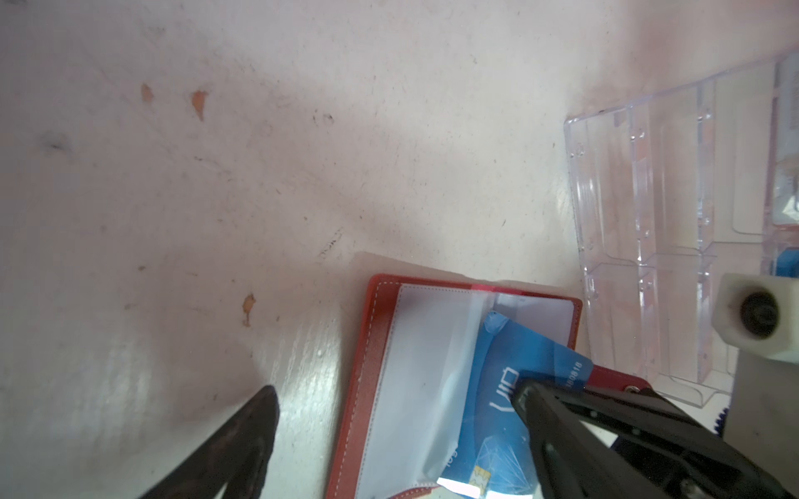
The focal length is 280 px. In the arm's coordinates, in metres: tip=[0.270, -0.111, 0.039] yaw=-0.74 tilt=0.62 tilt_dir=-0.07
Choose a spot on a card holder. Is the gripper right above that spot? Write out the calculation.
Card holder: pixel (373, 345)
Going straight down, the gripper lands at: (370, 370)
Offset right in the picture ≈ 0.002 m
Offset up in the picture ≈ 0.010 m
Picture right, in the arm's axes = (cos(yaw), sin(yaw)) = (cos(-0.74), sin(-0.74)) = (0.738, -0.674)
Picture up, in the arm's axes = (-sin(yaw), cos(yaw)) = (0.674, 0.738)
Move = offset right × picture right + offset up × picture up = 0.002 × (0.738, -0.674) + 0.010 × (0.674, 0.738) = (0.008, 0.006) m
New position = tip + move = (0.270, -0.111) + (0.008, 0.006) = (0.278, -0.105) m
Distance to move = √(0.008² + 0.006²) = 0.010 m
Lined up (within 0.02 m)? 0.010 < 0.02, so yes
